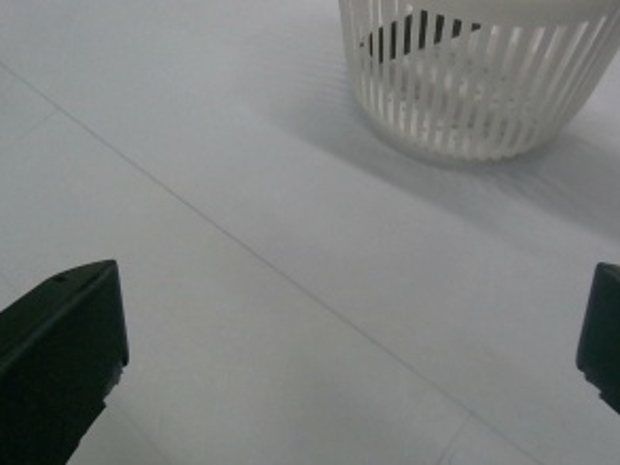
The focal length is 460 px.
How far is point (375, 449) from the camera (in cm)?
17.8
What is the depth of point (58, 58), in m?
0.330
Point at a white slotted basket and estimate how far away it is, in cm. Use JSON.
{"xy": [475, 70], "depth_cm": 18.4}
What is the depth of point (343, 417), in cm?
18.6
